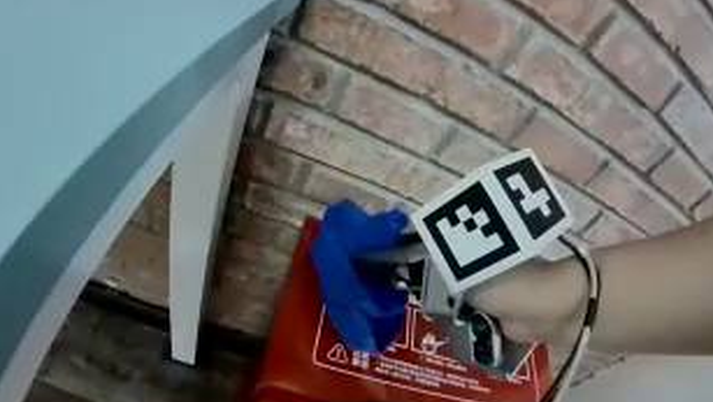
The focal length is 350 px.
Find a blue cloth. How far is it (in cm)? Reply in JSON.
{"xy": [356, 266], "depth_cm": 33.4}
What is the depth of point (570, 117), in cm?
32.9
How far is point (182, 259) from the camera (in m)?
0.42
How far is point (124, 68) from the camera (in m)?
0.09
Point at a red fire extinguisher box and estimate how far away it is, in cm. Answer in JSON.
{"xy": [340, 354], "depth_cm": 31.3}
